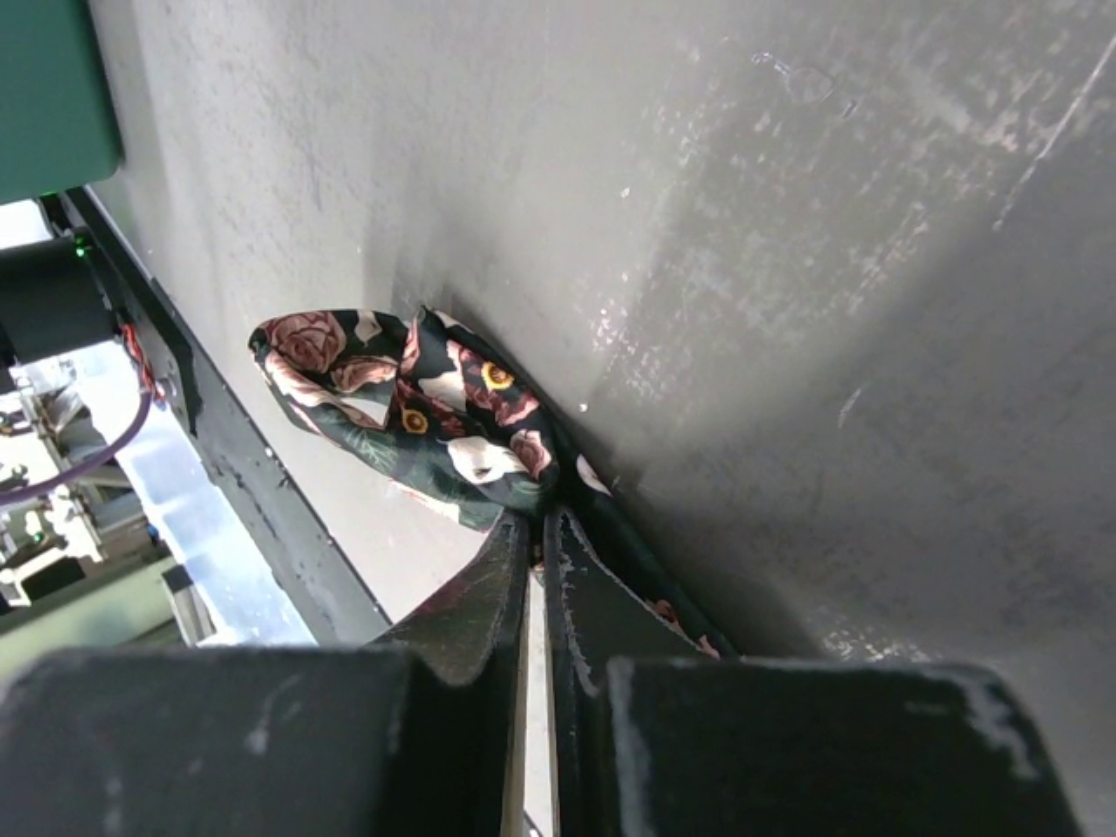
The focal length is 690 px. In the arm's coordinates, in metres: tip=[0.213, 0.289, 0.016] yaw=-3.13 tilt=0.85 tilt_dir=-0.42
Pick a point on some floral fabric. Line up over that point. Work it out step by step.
Floral fabric: pixel (466, 436)
Going straight down, the gripper lands at: (559, 505)
Gap right in the image ≈ -0.011 m
Gap up in the image ≈ 0.020 m
Image right, in the arm's axes = (cos(yaw), sin(yaw)) = (cos(-3.13), sin(-3.13)) = (-1.000, -0.012)
Image up, in the arm's axes = (-sin(yaw), cos(yaw)) = (0.012, -1.000)
Move = gap right × image right + gap up × image up = -0.011 × (-1.000, -0.012) + 0.020 × (0.012, -1.000) = (0.011, -0.020) m
Goal = tip + move = (0.213, 0.289) + (0.011, -0.020) = (0.224, 0.269) m
Length of the move = √(0.011² + (-0.020)²) = 0.023 m
Already lined up (within 0.02 m)? 0.023 ≥ 0.02, so no
